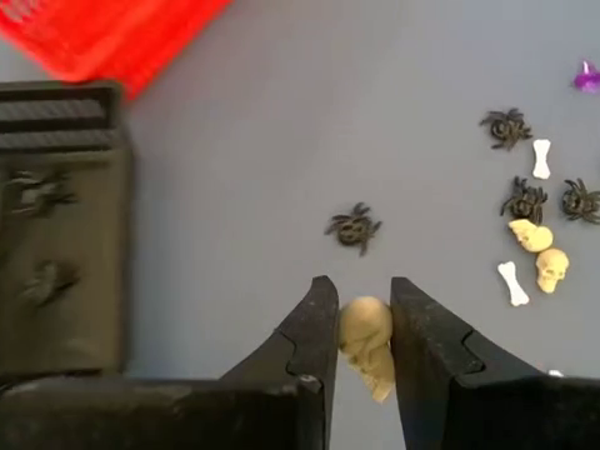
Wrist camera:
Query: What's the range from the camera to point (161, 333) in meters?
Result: approximately 0.225m
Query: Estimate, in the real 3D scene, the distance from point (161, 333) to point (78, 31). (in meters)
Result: approximately 0.203m
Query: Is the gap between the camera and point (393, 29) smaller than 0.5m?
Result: yes
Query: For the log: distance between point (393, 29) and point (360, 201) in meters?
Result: approximately 0.126m
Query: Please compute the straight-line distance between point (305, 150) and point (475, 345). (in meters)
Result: approximately 0.199m
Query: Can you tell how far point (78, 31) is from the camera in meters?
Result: approximately 0.266m
